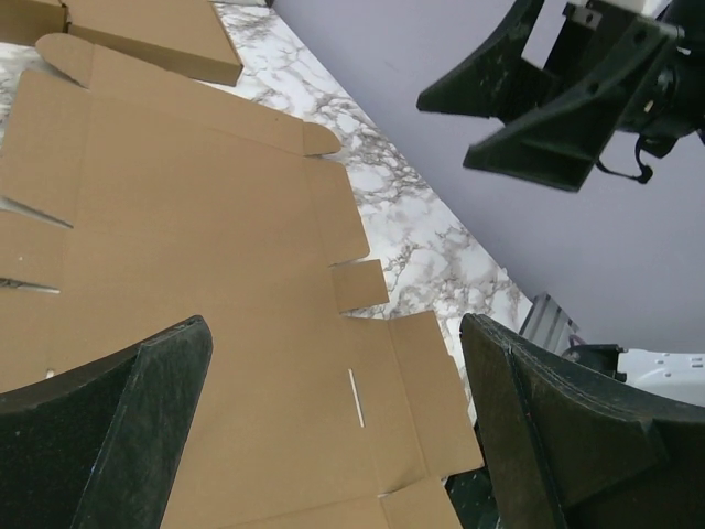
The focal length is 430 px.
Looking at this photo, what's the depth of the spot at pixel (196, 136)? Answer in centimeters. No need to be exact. 50 cm
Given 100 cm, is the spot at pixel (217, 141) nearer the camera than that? yep
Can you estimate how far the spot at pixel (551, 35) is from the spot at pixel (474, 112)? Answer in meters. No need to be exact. 0.38 m
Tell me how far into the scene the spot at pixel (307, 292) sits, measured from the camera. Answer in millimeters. 468 mm
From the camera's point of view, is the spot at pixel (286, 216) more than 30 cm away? yep
